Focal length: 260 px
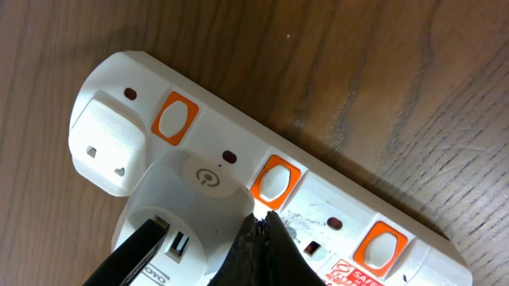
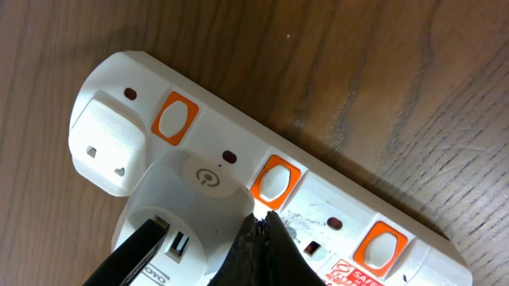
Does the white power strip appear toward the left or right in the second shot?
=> left
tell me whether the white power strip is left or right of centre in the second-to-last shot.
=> left
